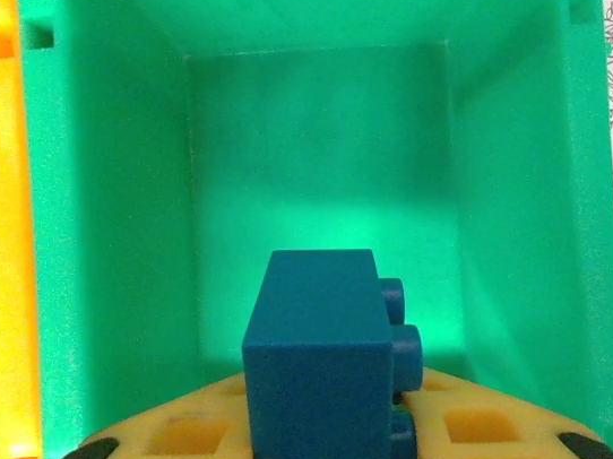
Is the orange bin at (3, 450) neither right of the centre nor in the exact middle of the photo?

Yes

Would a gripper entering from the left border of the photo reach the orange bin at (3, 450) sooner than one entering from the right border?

Yes

